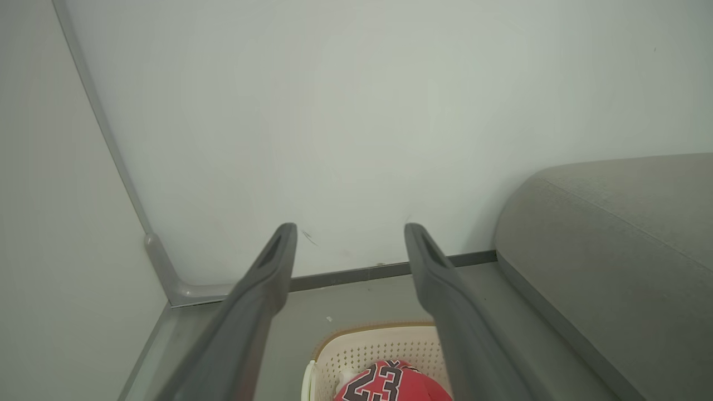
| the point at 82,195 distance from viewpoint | 16.0 in. |
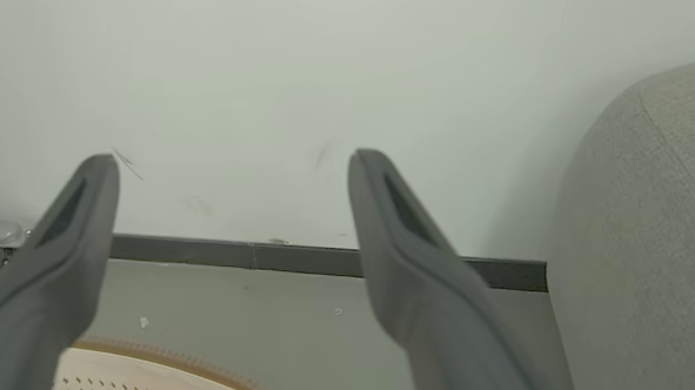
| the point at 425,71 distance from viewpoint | 23.6 in. |
